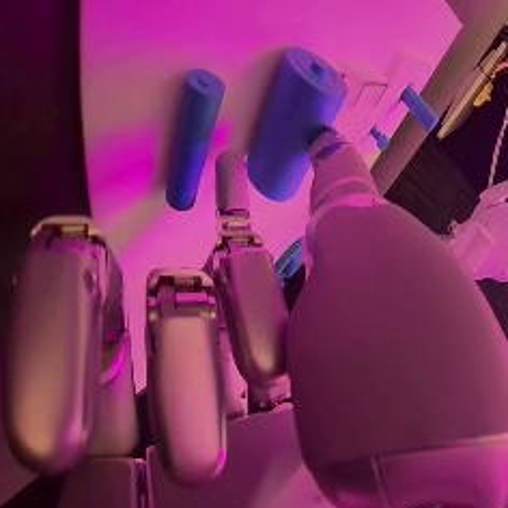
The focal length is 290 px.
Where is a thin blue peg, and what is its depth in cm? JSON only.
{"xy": [190, 134], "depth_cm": 9.7}
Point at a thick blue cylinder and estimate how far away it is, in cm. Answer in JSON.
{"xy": [295, 119], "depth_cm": 12.7}
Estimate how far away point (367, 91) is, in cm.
16.6
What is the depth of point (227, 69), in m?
0.107
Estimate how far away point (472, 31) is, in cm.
34.5
